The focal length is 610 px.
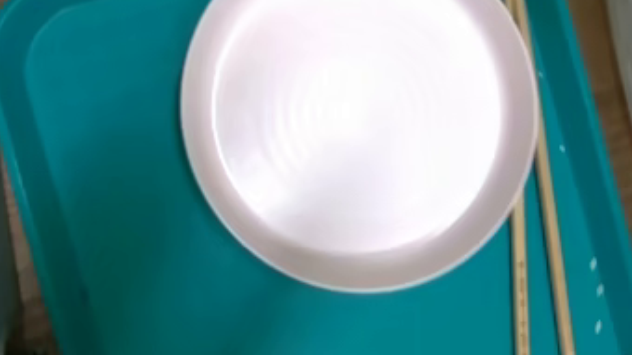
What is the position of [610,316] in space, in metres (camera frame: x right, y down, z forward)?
(0.174, 0.082, 0.351)

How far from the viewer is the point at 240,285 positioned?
1.025ft

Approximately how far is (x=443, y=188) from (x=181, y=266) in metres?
0.143

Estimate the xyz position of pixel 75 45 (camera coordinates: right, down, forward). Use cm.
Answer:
(-11.8, -6.5, 29.8)

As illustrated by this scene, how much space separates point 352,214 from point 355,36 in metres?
0.094

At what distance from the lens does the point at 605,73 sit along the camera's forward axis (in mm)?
355

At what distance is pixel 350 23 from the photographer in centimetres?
31.6

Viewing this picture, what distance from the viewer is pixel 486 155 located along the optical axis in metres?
0.328

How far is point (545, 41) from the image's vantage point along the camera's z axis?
34.2cm

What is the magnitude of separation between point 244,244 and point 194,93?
0.076 m

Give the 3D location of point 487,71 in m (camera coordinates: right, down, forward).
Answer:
(0.094, -0.058, 0.327)

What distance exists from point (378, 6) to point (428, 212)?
0.113 metres

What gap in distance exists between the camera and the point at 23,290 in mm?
296

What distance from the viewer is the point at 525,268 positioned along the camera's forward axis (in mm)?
336

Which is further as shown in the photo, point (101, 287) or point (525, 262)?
point (525, 262)

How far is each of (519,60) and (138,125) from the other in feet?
0.660

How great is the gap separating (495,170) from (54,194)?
0.743ft

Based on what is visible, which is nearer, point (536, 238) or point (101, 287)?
point (101, 287)

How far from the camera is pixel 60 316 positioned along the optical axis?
0.286 meters

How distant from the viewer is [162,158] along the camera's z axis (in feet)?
1.004
